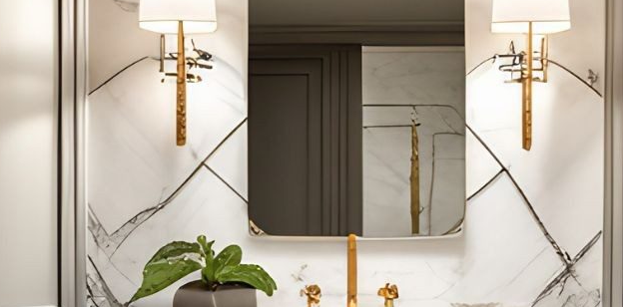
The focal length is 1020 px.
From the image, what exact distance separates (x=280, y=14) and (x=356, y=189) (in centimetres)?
58

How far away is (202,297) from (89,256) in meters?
0.61

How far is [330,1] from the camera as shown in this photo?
3.04 metres

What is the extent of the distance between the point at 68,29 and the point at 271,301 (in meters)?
1.01

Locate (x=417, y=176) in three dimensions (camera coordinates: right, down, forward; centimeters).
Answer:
(32, 7, 302)

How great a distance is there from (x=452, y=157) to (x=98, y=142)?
1.07m

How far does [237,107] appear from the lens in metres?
3.09

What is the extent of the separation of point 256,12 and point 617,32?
1.07 m

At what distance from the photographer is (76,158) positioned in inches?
121

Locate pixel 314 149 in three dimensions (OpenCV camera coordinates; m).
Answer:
(0.01, -0.01, 3.03)

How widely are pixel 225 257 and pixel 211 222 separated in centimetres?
35

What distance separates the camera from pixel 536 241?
3.01m

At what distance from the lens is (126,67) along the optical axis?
312 cm

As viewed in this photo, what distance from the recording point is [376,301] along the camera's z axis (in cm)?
304

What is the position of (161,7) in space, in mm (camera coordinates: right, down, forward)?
(-429, -418, 2939)

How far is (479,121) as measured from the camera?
3.04 m

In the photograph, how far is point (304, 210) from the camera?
9.99 feet

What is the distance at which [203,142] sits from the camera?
3091 millimetres
